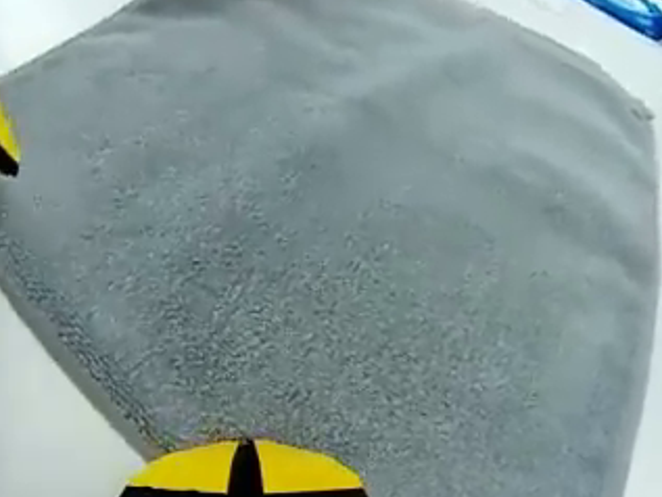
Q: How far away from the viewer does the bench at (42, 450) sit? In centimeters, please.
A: 10.7 cm
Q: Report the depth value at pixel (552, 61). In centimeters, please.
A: 28.8 cm
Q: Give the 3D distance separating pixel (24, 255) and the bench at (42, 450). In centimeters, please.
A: 7.8 cm
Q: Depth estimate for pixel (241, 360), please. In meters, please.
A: 0.134 m
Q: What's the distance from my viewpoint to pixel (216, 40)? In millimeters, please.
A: 237 mm
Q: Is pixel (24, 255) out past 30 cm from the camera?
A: no
